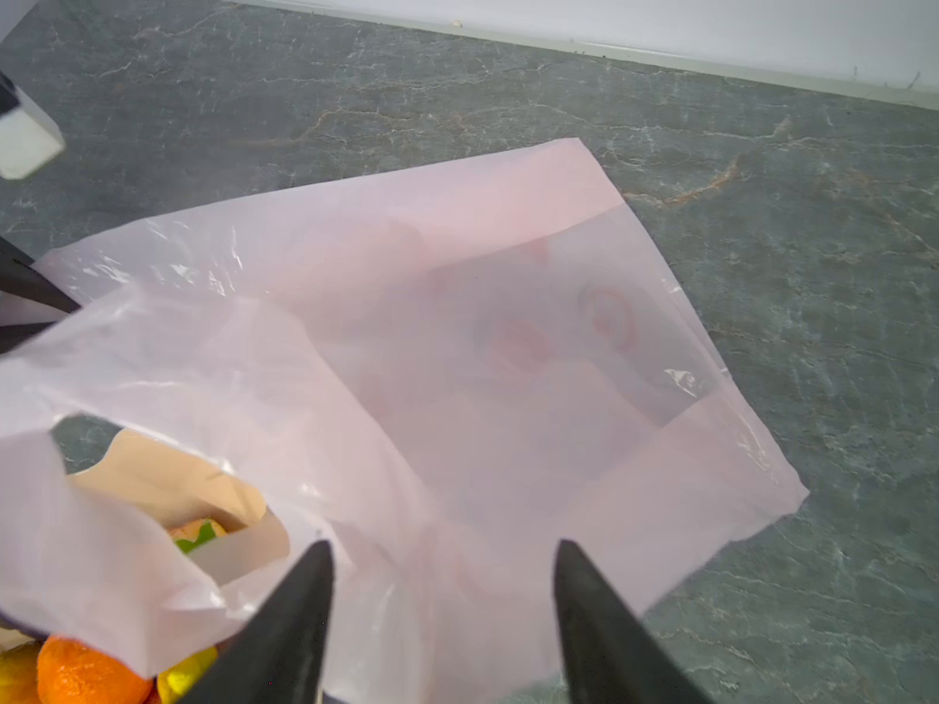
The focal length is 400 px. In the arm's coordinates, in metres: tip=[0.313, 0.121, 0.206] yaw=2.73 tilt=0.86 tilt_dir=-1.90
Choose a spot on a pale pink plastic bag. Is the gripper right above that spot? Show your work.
Pale pink plastic bag: at (500, 358)
Where the gripper would land: (464, 537)
Offset right in the image ≈ 0.029 m
Offset up in the image ≈ 0.115 m
Image right, in the arm's axes = (cos(yaw), sin(yaw)) = (cos(2.73), sin(2.73)) = (-0.916, 0.400)
Image up, in the arm's axes = (-sin(yaw), cos(yaw)) = (-0.400, -0.916)
Move = offset right × image right + offset up × image up = 0.029 × (-0.916, 0.400) + 0.115 × (-0.400, -0.916) = (-0.073, -0.094) m
Goal = tip + move = (0.313, 0.121) + (-0.073, -0.094) = (0.240, 0.027) m
Distance to move = √((-0.073)² + (-0.094)²) = 0.119 m
Lined up (within 0.02 m)? 0.119 ≥ 0.02, so no
